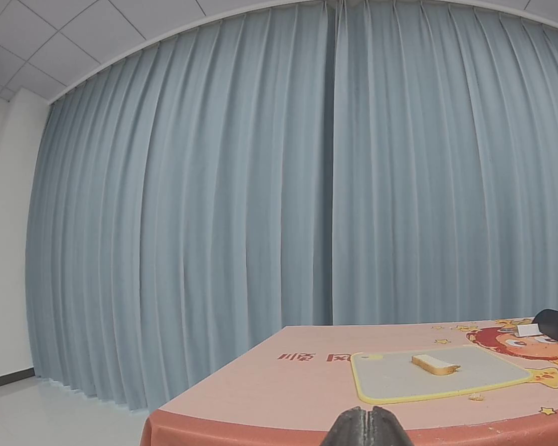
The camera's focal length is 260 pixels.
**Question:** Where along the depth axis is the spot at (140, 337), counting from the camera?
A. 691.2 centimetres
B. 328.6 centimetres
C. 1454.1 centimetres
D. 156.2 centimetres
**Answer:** D.

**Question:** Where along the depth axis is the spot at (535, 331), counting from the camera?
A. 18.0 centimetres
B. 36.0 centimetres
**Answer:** B.

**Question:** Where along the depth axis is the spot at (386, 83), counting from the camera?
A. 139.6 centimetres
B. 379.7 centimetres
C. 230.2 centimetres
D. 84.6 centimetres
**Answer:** A.

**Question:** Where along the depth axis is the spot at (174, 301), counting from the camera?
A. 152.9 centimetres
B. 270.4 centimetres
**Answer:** A.

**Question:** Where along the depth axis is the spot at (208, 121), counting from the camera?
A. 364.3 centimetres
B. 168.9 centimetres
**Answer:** B.

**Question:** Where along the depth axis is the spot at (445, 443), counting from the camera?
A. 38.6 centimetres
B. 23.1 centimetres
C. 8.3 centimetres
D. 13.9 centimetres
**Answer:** D.

